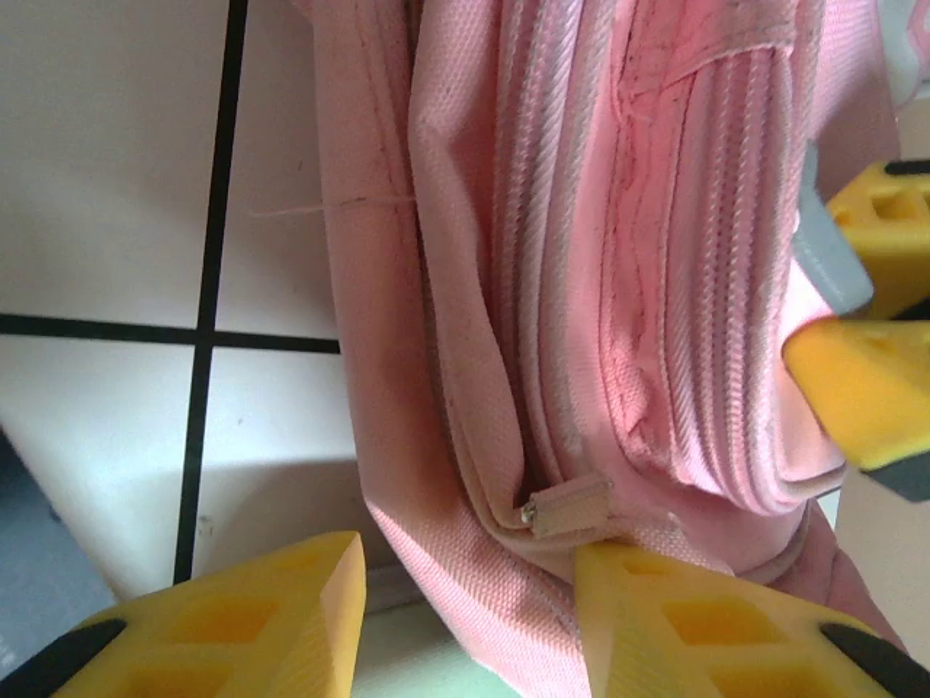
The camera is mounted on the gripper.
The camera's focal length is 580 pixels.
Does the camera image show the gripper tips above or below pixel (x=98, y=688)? above
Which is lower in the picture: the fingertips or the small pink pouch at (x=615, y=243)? the fingertips
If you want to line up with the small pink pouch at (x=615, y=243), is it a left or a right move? right
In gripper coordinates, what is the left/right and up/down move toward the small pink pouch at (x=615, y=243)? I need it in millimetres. 24 mm to the right; 46 mm up
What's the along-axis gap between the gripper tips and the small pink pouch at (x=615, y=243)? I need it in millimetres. approx. 26 mm
